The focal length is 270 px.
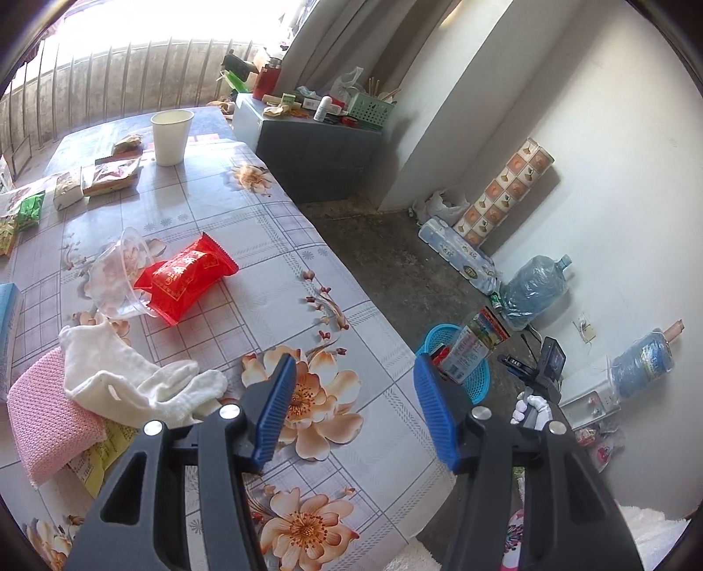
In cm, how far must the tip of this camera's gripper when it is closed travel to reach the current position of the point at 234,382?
14.4

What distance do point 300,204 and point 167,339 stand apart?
3.477ft

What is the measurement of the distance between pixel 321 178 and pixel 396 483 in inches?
44.74

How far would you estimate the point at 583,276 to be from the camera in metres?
1.105

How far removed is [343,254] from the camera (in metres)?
1.090

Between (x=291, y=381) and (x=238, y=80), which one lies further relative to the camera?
(x=238, y=80)

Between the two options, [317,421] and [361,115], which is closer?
[317,421]

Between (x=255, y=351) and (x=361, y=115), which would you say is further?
(x=361, y=115)

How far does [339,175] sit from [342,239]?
0.998ft

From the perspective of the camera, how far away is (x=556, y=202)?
111.9cm

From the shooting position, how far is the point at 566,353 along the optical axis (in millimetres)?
1254

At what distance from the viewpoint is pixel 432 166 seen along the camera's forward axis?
1274 millimetres

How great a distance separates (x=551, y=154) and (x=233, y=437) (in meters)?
1.721

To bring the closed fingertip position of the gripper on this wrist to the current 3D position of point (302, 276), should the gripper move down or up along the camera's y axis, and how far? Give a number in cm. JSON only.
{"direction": "up", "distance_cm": 5.9}

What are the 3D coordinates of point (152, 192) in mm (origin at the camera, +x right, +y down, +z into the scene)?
(-292, -153, 298)

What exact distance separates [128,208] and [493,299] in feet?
4.959

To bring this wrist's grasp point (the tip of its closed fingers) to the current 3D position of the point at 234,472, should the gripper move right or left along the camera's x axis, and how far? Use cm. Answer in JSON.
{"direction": "left", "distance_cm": 2.8}

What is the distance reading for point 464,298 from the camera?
4.139 ft

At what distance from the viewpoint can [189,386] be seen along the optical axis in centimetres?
18.8

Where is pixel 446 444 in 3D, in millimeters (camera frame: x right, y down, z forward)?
(29, 45, 69)

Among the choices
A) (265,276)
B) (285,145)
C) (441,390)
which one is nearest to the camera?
(441,390)

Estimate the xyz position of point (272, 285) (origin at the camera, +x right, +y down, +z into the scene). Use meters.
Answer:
(-0.087, -0.012, 0.294)

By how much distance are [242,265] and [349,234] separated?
3.035 ft

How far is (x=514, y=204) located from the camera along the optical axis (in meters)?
1.179

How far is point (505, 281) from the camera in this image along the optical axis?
148.4cm

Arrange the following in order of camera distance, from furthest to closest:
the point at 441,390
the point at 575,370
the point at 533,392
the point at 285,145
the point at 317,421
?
the point at 575,370 > the point at 285,145 > the point at 533,392 > the point at 317,421 > the point at 441,390

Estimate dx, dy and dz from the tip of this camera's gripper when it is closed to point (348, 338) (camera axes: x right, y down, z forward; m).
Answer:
(-0.003, 0.011, 0.160)
